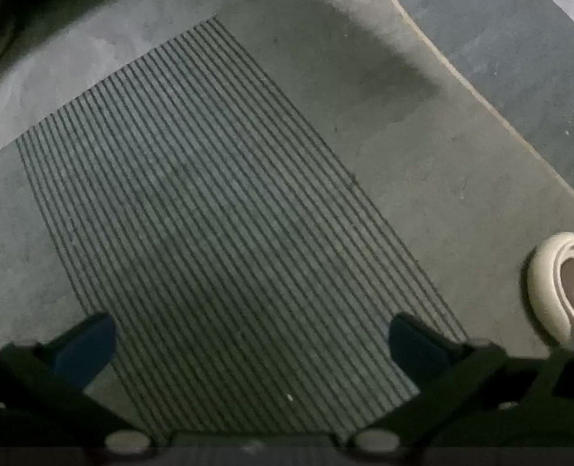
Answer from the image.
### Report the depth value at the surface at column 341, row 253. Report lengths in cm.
41.1 centimeters.

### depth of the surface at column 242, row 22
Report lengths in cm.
49.7 centimeters.

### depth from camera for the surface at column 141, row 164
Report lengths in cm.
43.8 centimeters.

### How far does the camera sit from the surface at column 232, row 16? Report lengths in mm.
499 millimeters.

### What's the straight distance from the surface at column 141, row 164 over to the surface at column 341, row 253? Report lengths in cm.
23.2 centimeters.

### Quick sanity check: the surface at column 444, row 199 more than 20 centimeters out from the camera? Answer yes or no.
Yes.

